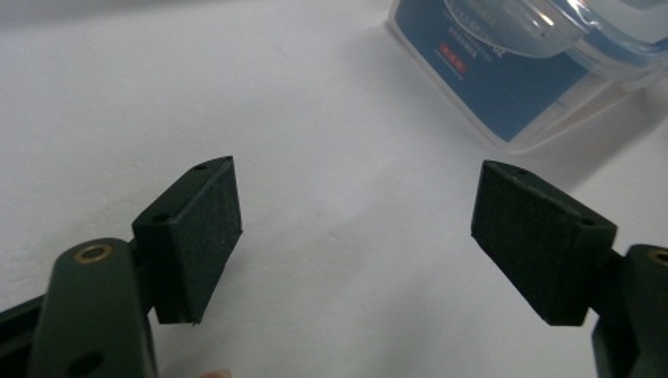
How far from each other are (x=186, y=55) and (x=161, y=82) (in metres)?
0.020

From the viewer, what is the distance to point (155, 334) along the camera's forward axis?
0.095 m

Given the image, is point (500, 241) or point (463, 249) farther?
point (463, 249)

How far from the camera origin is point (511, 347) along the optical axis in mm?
123

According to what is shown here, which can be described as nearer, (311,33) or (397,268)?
(397,268)

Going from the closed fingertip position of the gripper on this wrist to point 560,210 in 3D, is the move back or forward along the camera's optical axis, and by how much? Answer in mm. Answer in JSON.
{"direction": "back", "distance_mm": 35}

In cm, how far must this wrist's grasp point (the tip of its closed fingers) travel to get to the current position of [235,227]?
3.8

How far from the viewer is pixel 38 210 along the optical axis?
10.5 cm

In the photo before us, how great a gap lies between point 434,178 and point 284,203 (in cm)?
6.9

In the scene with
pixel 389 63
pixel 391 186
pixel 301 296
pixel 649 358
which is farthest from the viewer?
pixel 389 63

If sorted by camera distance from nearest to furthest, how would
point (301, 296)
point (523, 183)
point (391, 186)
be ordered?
1. point (523, 183)
2. point (301, 296)
3. point (391, 186)

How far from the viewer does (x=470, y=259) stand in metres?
0.138

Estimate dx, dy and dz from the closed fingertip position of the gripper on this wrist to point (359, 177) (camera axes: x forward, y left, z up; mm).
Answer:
(37, -6, 0)

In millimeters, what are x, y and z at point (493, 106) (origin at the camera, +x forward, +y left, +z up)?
(165, -77, 40)

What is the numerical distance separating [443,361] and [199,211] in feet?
0.305

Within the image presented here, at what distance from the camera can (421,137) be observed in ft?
0.544

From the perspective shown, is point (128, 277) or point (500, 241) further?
point (500, 241)

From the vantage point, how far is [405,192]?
14.6 cm

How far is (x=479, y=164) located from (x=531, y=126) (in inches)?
1.10

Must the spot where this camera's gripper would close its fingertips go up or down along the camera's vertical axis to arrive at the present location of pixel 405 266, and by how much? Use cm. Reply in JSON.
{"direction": "down", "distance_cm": 3.4}

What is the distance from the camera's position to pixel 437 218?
0.471 ft

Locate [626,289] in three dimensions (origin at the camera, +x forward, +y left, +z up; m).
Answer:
(0.062, -0.053, -0.018)

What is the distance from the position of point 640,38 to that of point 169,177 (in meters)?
0.171

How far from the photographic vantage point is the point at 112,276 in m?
0.061

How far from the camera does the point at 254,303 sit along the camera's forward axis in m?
0.108

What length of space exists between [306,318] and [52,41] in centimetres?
14.9

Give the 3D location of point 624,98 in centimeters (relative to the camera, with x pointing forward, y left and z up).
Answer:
(23.6, -20.2, 6.3)
